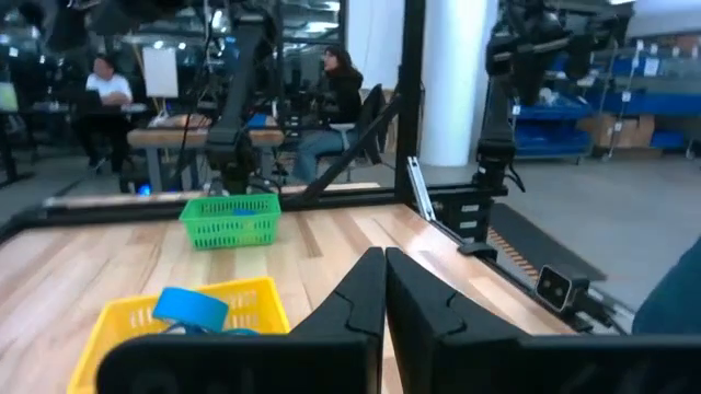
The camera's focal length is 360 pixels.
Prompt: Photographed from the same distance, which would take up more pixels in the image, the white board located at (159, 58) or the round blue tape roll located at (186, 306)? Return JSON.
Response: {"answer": "the white board"}

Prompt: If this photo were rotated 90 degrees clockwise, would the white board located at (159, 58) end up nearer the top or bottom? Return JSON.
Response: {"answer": "top"}

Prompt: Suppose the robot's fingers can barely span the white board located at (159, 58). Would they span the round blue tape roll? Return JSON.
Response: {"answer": "yes"}

